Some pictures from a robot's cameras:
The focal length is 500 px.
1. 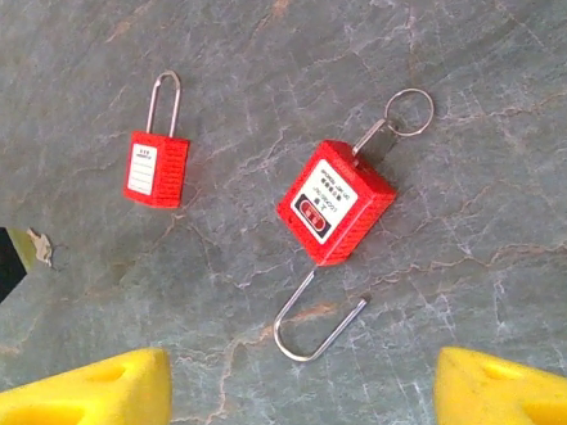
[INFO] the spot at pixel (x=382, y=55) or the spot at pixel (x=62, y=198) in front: The spot at pixel (x=382, y=55)
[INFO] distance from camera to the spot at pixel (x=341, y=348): 0.246 m
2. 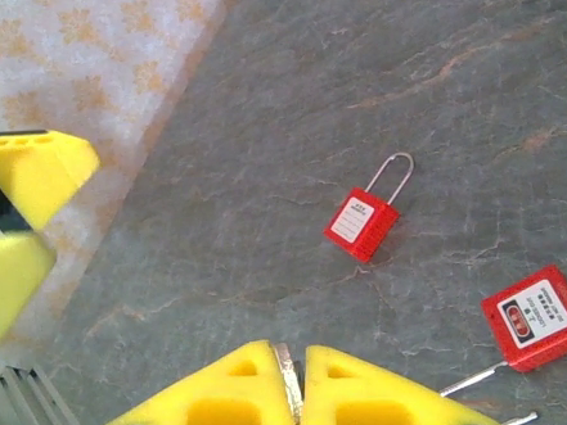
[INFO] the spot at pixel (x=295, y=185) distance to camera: 0.468 m
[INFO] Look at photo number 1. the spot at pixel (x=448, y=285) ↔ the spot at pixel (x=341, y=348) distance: 0.065 m
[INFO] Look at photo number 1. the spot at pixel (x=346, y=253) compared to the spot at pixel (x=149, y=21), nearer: The spot at pixel (x=346, y=253)
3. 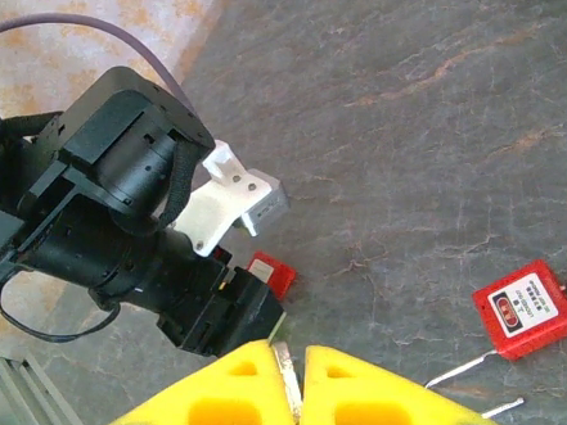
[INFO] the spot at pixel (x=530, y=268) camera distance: 0.277 m
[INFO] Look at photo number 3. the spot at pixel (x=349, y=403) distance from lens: 0.072 m
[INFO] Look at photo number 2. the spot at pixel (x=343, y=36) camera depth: 0.522 m
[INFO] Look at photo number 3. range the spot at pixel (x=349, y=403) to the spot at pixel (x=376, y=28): 0.486 m
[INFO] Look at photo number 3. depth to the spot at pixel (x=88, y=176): 0.263 m
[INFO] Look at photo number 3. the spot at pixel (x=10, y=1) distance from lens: 0.657 m
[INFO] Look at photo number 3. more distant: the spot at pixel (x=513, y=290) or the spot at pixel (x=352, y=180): The spot at pixel (x=352, y=180)
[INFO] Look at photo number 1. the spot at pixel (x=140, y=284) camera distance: 0.358 m
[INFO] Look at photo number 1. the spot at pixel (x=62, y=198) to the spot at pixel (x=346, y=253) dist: 0.301 m
